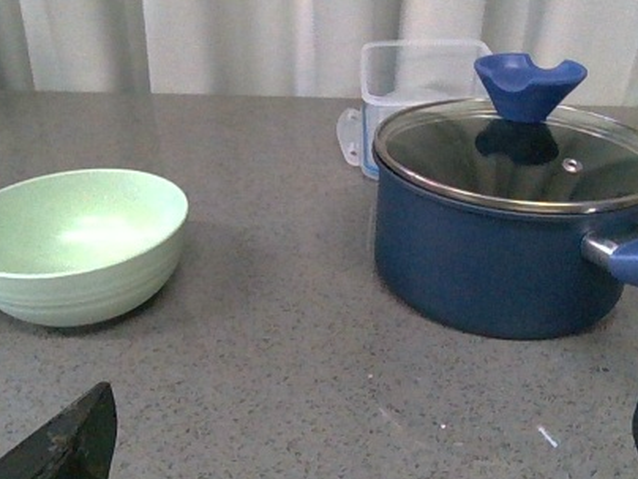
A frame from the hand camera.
The point at <119, 228> appears at a camera distance of 43 centimeters.
The point at <76, 70> appears at a camera distance of 77 centimeters.
The point at <217, 397> appears at a camera distance of 32 centimeters.
